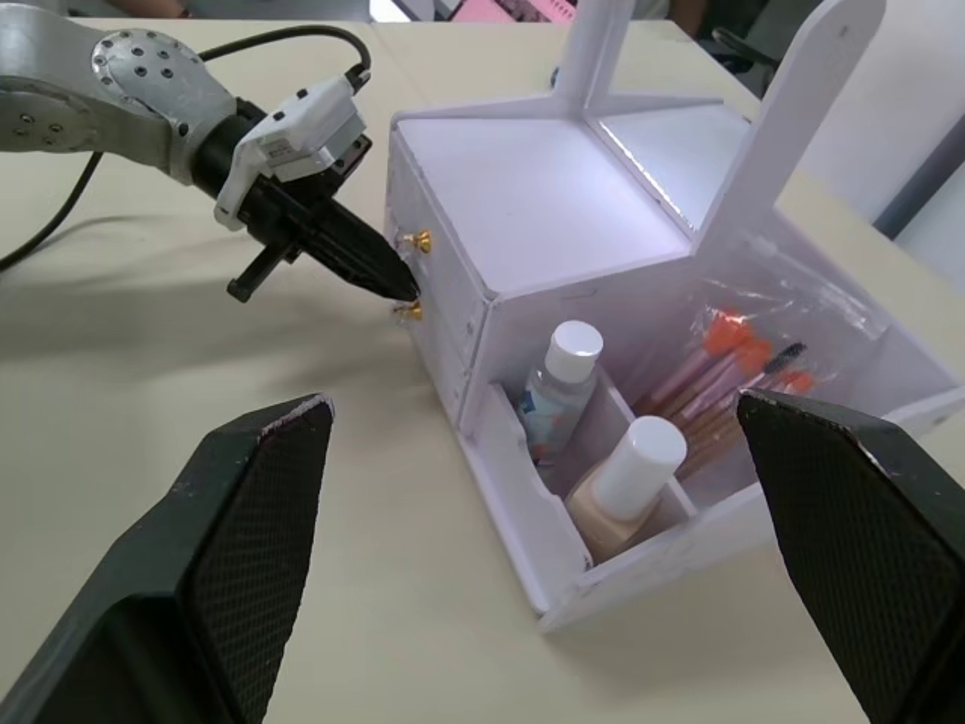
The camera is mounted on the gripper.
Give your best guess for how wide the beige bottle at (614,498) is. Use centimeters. roughly 2.7 cm
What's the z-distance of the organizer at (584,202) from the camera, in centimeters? Looks like 32.6 cm.
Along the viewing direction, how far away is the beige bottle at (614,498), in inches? I'd say 9.7 in.
